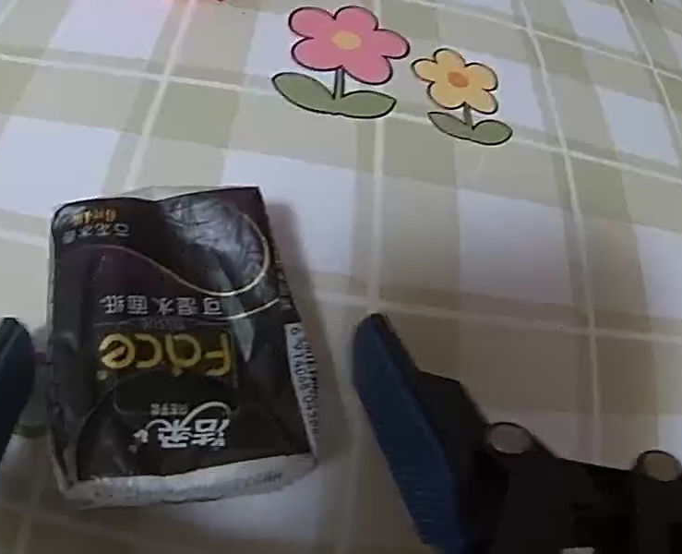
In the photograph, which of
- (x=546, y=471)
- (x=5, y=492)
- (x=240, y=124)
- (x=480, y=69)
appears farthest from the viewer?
(x=480, y=69)

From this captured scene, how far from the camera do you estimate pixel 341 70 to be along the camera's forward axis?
0.559 ft

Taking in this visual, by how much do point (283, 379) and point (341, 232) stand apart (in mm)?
47

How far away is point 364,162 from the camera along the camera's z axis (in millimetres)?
156

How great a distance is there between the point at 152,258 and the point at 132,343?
1.9 centimetres

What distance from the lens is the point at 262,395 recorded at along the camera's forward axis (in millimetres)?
109

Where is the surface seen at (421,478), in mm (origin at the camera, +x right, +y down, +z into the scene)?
(14, 32, 88)

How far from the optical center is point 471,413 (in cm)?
9.2

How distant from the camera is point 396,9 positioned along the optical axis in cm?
19.0

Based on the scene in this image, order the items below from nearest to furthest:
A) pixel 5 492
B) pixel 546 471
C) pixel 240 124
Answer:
pixel 546 471, pixel 5 492, pixel 240 124

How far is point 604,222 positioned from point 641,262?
0.018 meters

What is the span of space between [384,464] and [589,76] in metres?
0.163

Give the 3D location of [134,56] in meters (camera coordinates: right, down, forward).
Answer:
(-0.062, -0.067, 0.157)

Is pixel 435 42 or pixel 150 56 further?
pixel 435 42

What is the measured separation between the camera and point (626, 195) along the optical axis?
174 millimetres

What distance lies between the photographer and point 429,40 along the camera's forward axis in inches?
7.33

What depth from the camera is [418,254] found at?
0.147 metres

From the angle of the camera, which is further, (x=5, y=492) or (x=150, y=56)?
(x=150, y=56)

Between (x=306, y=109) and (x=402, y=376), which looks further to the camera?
(x=306, y=109)

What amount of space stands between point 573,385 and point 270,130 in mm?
109

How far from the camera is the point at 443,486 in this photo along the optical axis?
8.0 centimetres

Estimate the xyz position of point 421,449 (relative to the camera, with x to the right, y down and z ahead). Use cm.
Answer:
(1.4, 2.8, 8.9)

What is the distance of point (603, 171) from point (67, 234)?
16.3 centimetres
